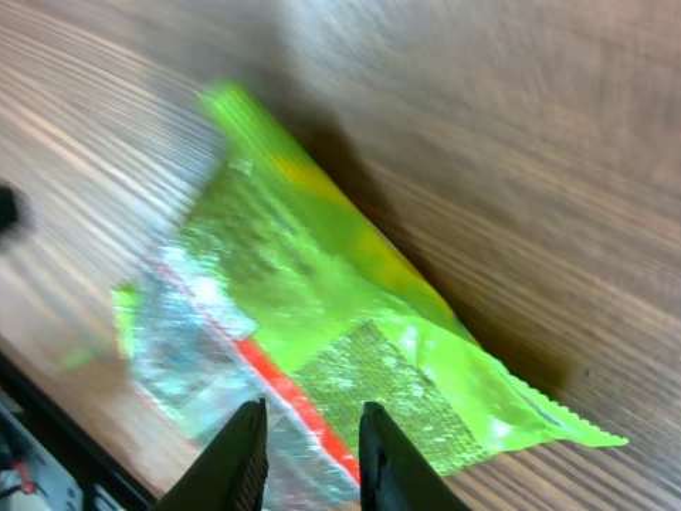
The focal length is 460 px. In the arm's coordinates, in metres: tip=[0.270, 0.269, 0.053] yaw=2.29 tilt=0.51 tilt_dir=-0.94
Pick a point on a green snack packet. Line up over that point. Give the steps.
Green snack packet: at (352, 338)
Going straight down, the gripper lands at: (392, 321)
Gap right in the image ≈ -0.011 m
Gap up in the image ≈ -0.009 m
Image right, in the arm's axes = (cos(yaw), sin(yaw)) = (cos(2.29), sin(2.29)) = (-0.659, 0.752)
Image up, in the arm's axes = (-sin(yaw), cos(yaw)) = (-0.752, -0.659)
Move = gap right × image right + gap up × image up = -0.011 × (-0.659, 0.752) + (-0.009) × (-0.752, -0.659) = (0.014, -0.002) m
Target = tip + move = (0.270, 0.269) + (0.014, -0.002) = (0.284, 0.267) m
Distance to move = √(0.014² + (-0.002)²) = 0.014 m
Lined up before moving (within 0.02 m)? 0.014 < 0.02, so yes
